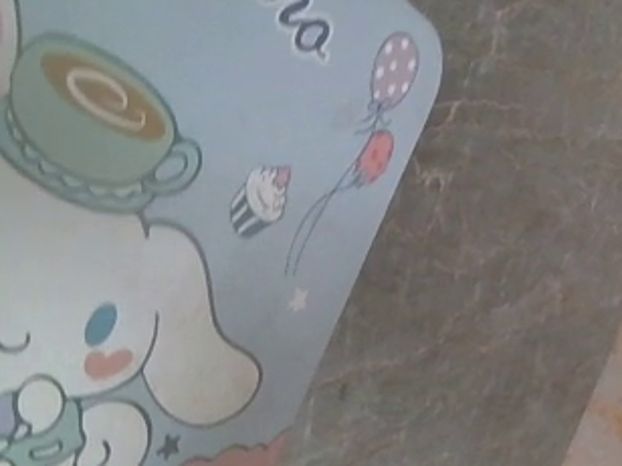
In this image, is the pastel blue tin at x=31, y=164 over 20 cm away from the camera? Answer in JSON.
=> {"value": false}
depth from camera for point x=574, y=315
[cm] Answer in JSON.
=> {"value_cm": 53.0}
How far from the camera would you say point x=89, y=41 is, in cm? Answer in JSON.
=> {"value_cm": 12.5}
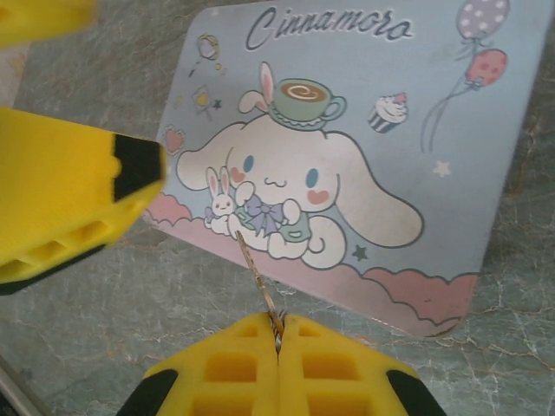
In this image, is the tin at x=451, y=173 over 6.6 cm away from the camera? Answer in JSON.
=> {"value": true}
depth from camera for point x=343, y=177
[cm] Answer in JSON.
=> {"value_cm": 13.6}
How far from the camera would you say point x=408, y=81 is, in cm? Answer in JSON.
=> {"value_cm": 12.7}
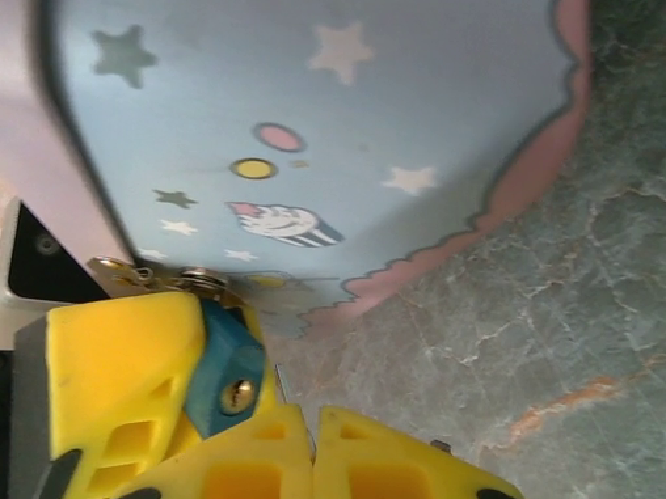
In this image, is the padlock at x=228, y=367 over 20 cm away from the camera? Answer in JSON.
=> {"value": false}
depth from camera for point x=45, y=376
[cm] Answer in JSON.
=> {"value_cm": 11.1}
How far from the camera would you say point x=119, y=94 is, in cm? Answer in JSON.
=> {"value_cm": 6.1}
